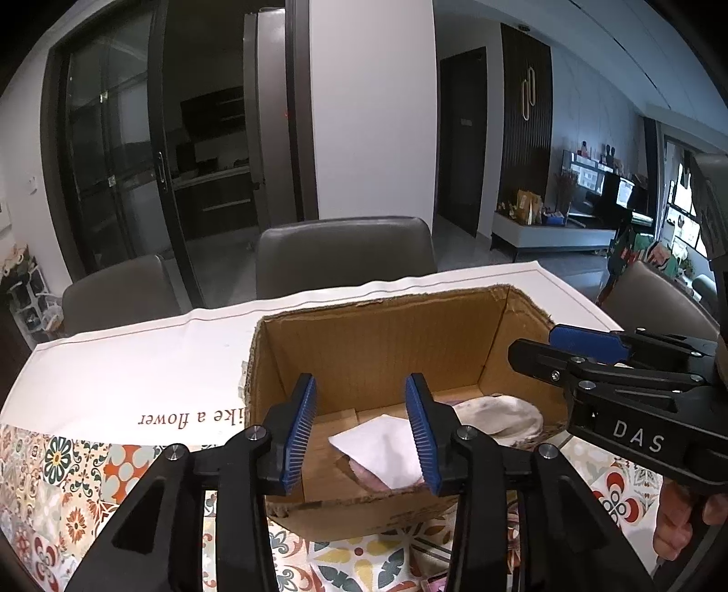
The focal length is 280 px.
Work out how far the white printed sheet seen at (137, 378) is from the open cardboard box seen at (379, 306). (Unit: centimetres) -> 41
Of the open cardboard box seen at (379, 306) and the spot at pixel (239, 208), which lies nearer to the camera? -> open cardboard box seen at (379, 306)
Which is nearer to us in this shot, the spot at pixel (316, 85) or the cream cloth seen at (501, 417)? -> cream cloth seen at (501, 417)
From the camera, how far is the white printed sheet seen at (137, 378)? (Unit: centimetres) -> 33
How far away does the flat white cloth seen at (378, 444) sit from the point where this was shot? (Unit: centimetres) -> 21
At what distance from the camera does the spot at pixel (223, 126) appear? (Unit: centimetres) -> 237
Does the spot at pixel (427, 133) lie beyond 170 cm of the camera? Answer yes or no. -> No
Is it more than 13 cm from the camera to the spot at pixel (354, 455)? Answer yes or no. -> Yes
